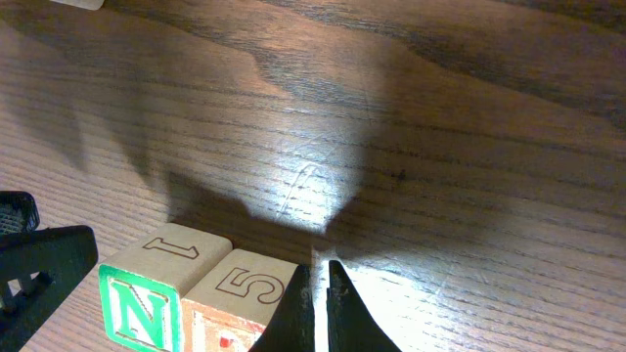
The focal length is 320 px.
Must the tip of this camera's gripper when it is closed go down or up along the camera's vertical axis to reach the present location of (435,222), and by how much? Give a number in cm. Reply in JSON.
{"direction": "up", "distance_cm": 2.1}

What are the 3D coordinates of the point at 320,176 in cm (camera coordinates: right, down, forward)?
(0.3, 0.1, 9.9)

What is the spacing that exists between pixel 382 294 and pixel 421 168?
1.73 inches

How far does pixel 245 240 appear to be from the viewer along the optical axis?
11.4 cm

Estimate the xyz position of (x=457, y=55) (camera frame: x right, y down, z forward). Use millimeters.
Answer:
(37, -30, 80)

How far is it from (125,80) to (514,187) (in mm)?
128

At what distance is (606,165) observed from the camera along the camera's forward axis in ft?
0.251

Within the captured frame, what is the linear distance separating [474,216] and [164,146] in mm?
104

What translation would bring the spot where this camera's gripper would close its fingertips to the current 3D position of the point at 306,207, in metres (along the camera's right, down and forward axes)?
(-0.001, -0.024, 0.009)

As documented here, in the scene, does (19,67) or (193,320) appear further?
(19,67)

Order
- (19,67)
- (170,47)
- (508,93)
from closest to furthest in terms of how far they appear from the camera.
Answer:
(508,93)
(170,47)
(19,67)

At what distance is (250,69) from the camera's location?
0.097 metres

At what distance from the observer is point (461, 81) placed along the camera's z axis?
0.266 ft

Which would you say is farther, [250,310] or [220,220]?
[220,220]

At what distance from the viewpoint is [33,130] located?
0.432 feet

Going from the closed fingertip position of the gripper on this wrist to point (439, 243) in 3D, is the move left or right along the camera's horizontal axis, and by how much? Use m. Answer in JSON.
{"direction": "right", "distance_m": 0.039}

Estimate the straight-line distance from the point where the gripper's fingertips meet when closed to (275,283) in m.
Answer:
0.014

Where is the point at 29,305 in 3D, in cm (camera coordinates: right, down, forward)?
(-7.7, 3.6, 8.6)

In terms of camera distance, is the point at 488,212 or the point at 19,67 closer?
the point at 488,212

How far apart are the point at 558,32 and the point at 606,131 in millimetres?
26

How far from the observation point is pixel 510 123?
0.080 meters

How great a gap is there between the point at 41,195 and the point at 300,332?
145 mm

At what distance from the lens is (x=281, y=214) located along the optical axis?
0.107 meters

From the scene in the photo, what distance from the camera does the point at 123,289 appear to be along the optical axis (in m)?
0.098

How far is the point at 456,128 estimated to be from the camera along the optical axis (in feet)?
0.276

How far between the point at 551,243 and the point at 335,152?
6.4 centimetres

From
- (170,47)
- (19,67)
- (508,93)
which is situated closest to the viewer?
(508,93)
